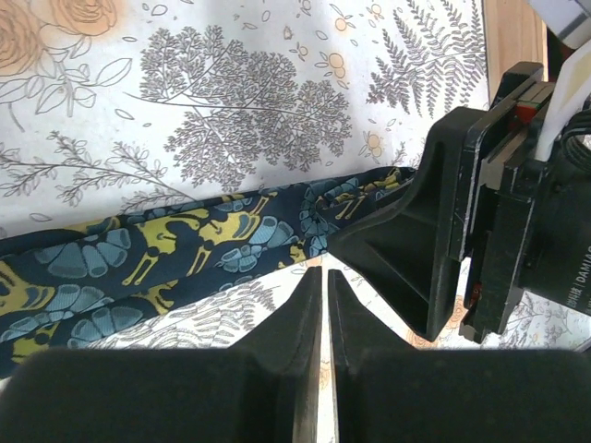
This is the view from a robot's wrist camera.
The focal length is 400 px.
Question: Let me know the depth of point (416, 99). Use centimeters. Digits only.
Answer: 29.5

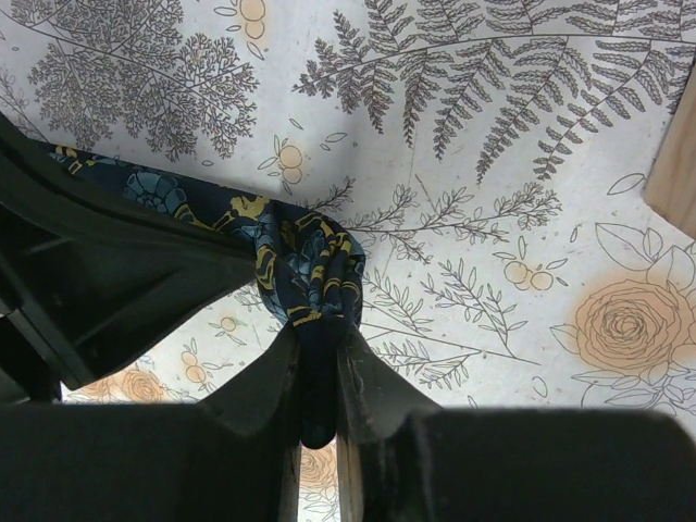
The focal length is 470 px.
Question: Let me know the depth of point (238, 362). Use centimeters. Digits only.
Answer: 24.7

